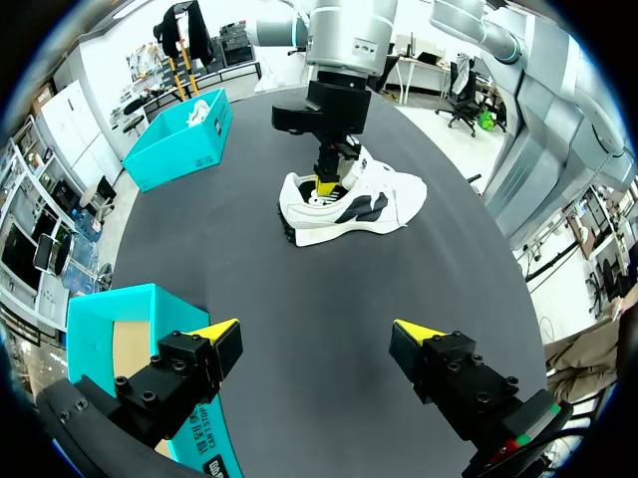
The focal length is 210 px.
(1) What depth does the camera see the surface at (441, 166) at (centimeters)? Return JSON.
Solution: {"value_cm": 48}
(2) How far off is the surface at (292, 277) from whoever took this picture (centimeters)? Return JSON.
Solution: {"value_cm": 34}
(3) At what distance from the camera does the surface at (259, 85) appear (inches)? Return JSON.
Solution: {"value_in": 81}
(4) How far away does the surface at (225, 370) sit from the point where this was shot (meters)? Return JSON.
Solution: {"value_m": 0.08}
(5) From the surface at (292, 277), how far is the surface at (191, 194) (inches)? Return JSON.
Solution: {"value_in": 14}
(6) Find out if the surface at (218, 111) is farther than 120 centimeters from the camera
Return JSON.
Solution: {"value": false}
